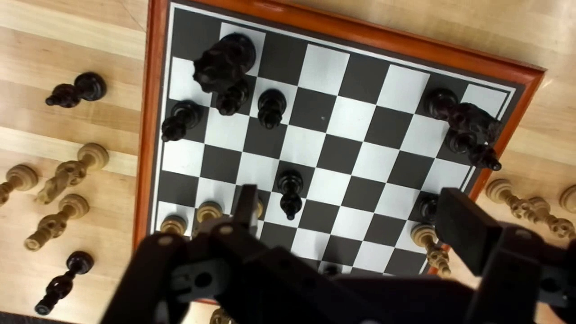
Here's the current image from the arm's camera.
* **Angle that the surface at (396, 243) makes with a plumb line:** 89°
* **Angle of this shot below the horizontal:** 65°
